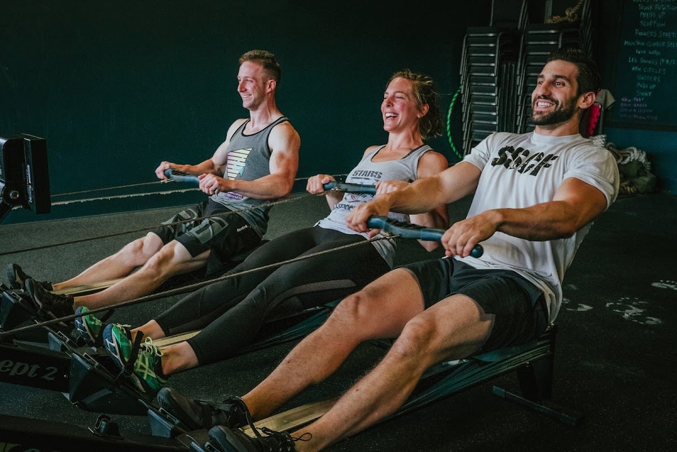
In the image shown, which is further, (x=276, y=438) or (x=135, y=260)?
(x=135, y=260)

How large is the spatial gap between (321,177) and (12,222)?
3.26 meters

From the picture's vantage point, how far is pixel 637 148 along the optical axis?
6.35 metres

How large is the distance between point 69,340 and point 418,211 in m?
1.18

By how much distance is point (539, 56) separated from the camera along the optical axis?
6.10 meters

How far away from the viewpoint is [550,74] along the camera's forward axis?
7.36ft

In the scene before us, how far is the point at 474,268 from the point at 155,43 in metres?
3.87

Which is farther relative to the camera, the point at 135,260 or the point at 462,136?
the point at 462,136

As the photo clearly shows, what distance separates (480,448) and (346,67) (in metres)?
4.61

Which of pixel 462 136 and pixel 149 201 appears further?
pixel 462 136

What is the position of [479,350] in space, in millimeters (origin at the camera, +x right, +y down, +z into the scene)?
(399, 353, 1939)

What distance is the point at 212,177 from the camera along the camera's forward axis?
250 cm

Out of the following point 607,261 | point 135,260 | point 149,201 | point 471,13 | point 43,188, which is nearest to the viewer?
point 43,188

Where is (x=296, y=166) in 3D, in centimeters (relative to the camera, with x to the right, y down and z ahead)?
(-18, -25, 293)

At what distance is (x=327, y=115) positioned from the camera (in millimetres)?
6148

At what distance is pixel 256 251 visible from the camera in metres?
2.56

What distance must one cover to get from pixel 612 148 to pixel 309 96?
2.84 m

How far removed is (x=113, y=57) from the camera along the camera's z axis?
200 inches

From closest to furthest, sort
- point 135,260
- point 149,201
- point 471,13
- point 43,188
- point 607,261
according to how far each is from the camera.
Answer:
1. point 43,188
2. point 135,260
3. point 607,261
4. point 149,201
5. point 471,13

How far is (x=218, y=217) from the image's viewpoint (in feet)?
9.24

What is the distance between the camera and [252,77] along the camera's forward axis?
10.00 feet

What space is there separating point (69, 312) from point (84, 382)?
0.57 metres

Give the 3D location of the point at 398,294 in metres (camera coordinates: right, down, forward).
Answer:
(0.18, 0.21, 2.07)
